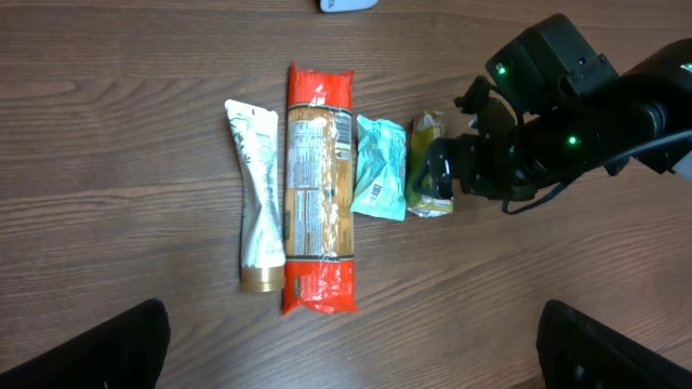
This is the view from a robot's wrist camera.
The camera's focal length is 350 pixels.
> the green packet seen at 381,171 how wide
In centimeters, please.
approximately 6.2cm
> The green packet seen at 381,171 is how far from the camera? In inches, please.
approximately 17.4in
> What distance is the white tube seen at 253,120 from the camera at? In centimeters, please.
approximately 40.2cm
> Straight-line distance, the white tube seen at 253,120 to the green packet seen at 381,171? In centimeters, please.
approximately 16.4cm
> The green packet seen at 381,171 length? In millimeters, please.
approximately 123mm
